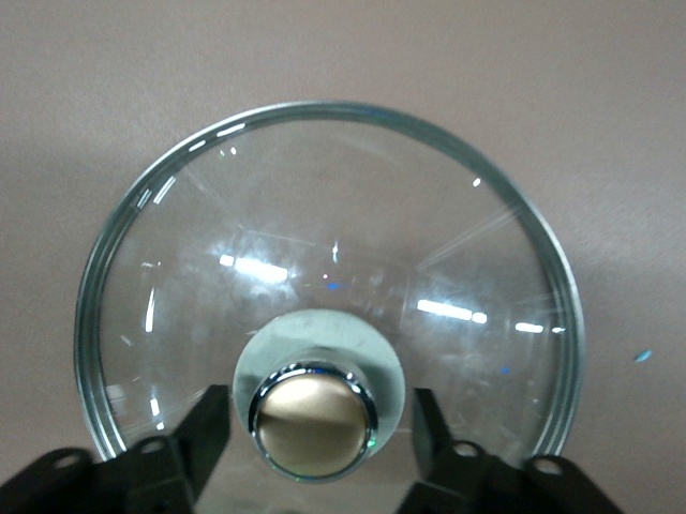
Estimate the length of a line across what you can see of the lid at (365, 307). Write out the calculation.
Real size ≈ 24.3 cm
Endpoints: (77, 307), (579, 307)
Apparent size = 579 − 77 = 502 px
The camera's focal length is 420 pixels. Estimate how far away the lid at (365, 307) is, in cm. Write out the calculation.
Depth = focal length × real size ÷ apparent size = 420 × 24.3 ÷ 502 = 20.3 cm
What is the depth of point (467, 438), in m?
0.207
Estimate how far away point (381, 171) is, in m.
0.194
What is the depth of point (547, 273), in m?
0.197
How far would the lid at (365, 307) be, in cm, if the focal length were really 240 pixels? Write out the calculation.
Depth = focal length × real size ÷ apparent size = 240 × 24.3 ÷ 502 = 11.6 cm
